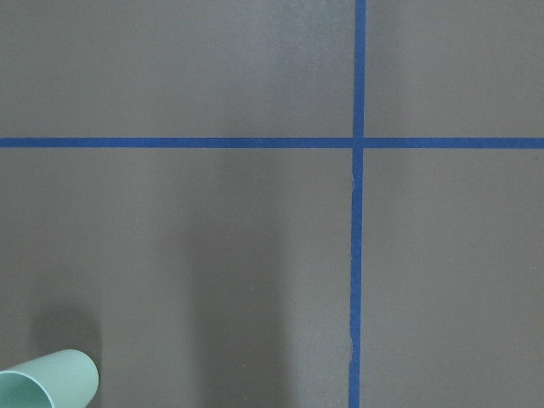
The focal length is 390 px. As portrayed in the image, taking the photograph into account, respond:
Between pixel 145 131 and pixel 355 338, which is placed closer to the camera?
pixel 355 338

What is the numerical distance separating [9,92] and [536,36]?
52.4 centimetres

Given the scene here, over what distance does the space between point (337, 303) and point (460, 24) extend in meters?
0.288

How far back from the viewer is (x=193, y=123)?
1.277ft

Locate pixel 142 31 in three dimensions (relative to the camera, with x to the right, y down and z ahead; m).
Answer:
(-0.131, -0.173, 0.397)

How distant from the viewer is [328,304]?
14.68 inches

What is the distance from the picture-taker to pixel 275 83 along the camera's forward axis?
38.3 cm

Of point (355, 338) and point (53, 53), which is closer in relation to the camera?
point (355, 338)

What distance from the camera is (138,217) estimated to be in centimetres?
39.2

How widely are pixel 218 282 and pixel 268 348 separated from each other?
80 millimetres

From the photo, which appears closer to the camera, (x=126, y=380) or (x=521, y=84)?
(x=521, y=84)

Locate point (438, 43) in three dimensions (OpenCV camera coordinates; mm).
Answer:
(157, -150, 369)

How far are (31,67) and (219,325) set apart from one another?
1.080ft

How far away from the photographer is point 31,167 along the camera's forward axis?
40.4 cm

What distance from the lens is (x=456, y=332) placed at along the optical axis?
0.362m

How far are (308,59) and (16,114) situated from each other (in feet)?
1.003

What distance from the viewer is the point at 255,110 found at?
0.384 m

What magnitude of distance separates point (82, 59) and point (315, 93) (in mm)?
242

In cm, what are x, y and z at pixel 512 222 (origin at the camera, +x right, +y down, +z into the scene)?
(22.1, 1.8, 36.0)

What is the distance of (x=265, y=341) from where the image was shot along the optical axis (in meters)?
0.377

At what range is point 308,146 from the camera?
37.9cm
